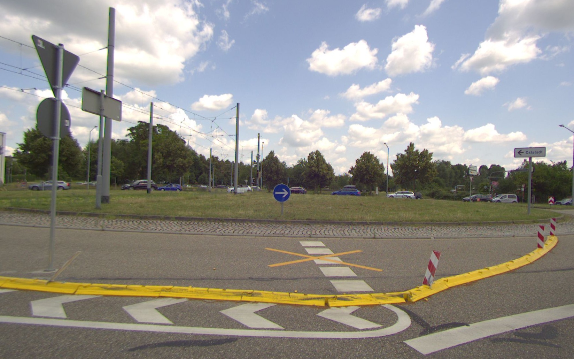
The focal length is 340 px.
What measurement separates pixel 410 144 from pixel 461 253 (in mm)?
62886

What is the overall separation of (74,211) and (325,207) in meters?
8.51

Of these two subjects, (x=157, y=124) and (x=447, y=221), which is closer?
(x=447, y=221)

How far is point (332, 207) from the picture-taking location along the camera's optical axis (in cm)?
1308

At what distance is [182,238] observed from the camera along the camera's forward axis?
24.5 ft

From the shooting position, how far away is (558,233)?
9992mm

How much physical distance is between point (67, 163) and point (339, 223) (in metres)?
58.4

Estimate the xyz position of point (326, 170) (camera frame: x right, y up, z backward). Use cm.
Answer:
(852, 190, -7286)

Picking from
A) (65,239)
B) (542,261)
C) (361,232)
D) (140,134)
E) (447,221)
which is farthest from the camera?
(140,134)

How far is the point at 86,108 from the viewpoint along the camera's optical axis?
1163cm

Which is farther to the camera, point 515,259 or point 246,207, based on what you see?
point 246,207

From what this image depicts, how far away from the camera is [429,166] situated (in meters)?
65.1

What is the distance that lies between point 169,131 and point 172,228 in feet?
207

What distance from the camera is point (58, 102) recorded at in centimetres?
521

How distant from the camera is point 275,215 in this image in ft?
35.7

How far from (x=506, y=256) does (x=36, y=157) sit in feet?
202

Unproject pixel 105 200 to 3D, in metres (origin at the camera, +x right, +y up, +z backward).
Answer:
(-8.09, -0.91, -15.37)

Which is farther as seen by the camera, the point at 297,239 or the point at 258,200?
the point at 258,200

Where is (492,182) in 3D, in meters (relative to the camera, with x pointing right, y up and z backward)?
(42.39, -0.63, -70.28)

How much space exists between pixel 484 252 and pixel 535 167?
72116mm

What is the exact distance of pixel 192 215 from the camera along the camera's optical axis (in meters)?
10.4

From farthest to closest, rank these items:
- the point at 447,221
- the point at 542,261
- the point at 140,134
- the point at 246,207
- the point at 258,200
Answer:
the point at 140,134 → the point at 258,200 → the point at 246,207 → the point at 447,221 → the point at 542,261

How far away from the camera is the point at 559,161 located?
62.2 m
